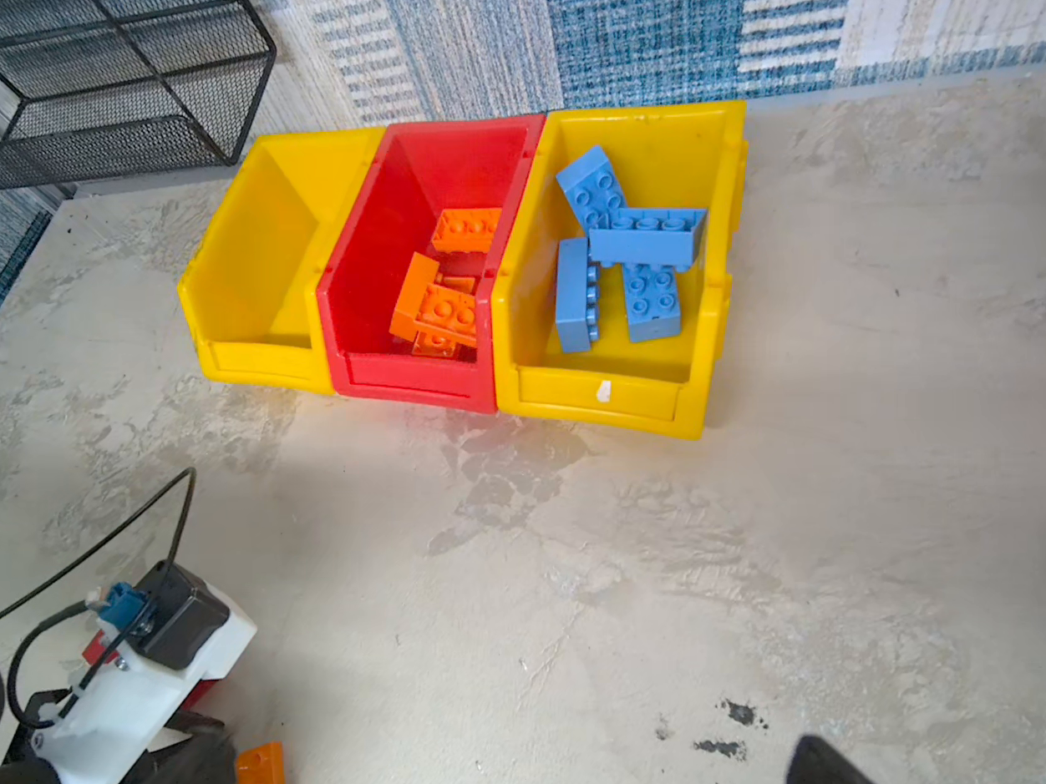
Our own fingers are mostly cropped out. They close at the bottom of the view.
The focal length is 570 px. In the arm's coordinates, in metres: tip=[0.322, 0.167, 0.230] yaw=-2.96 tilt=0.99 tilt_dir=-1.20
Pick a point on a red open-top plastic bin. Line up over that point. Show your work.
Red open-top plastic bin: pixel (444, 166)
Where the gripper would land: (626, 782)
Offset right in the picture ≈ -0.086 m
Offset up in the picture ≈ 0.370 m
Picture right, in the arm's axes = (cos(yaw), sin(yaw)) = (cos(-2.96), sin(-2.96)) = (-0.984, -0.181)
Picture up, in the arm's axes = (-sin(yaw), cos(yaw)) = (0.181, -0.984)
Move = offset right × picture right + offset up × picture up = -0.086 × (-0.984, -0.181) + 0.370 × (0.181, -0.984) = (0.152, -0.349) m
Goal = tip + move = (0.322, 0.167) + (0.152, -0.349) = (0.474, -0.182) m
Distance to move = √(0.152² + (-0.349)²) = 0.381 m
Lined up before moving (within 0.02 m)? 0.381 ≥ 0.02, so no
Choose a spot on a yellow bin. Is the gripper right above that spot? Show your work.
Yellow bin: pixel (678, 149)
Where the gripper would land: (626, 782)
Offset right in the picture ≈ 0.072 m
Offset up in the picture ≈ 0.320 m
Picture right, in the arm's axes = (cos(yaw), sin(yaw)) = (cos(-2.96), sin(-2.96)) = (-0.984, -0.181)
Picture up, in the arm's axes = (-sin(yaw), cos(yaw)) = (0.181, -0.984)
Move = offset right × picture right + offset up × picture up = 0.072 × (-0.984, -0.181) + 0.320 × (0.181, -0.984) = (-0.013, -0.328) m
Goal = tip + move = (0.322, 0.167) + (-0.013, -0.328) = (0.309, -0.161) m
Distance to move = √((-0.013)² + (-0.328)²) = 0.328 m
Lined up (within 0.02 m)? 0.328 ≥ 0.02, so no
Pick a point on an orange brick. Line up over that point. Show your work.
Orange brick: pixel (466, 229)
Where the gripper would land: (626, 782)
Offset right in the picture ≈ -0.082 m
Offset up in the picture ≈ 0.350 m
Picture right, in the arm's axes = (cos(yaw), sin(yaw)) = (cos(-2.96), sin(-2.96)) = (-0.984, -0.181)
Picture up, in the arm's axes = (-sin(yaw), cos(yaw)) = (0.181, -0.984)
Move = offset right × picture right + offset up × picture up = -0.082 × (-0.984, -0.181) + 0.350 × (0.181, -0.984) = (0.144, -0.330) m
Goal = tip + move = (0.322, 0.167) + (0.144, -0.330) = (0.466, -0.163) m
Distance to move = √(0.144² + (-0.330)²) = 0.360 m
Lined up before moving (within 0.02 m)? 0.360 ≥ 0.02, so no
